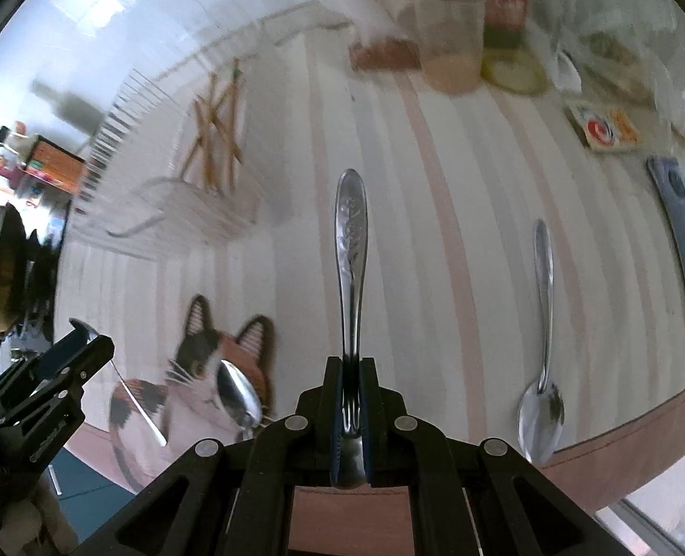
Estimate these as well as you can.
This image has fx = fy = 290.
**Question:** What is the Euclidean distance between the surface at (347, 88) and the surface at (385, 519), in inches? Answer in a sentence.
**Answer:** The vector from the surface at (347, 88) to the surface at (385, 519) has a length of 13.9 inches.

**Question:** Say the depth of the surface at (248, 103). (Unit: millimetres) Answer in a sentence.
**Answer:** The camera sees the surface at (248, 103) at a depth of 270 millimetres.

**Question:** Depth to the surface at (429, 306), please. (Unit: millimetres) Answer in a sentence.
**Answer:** From where the picture was taken, the surface at (429, 306) is about 178 millimetres away.

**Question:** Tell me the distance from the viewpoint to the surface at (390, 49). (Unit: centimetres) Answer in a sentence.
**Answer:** From where the picture was taken, the surface at (390, 49) is about 22.2 centimetres away.

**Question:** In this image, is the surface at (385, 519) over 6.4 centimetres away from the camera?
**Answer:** yes

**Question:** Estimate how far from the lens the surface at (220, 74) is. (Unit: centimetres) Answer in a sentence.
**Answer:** Measured from the camera, the surface at (220, 74) is 31.0 centimetres away.

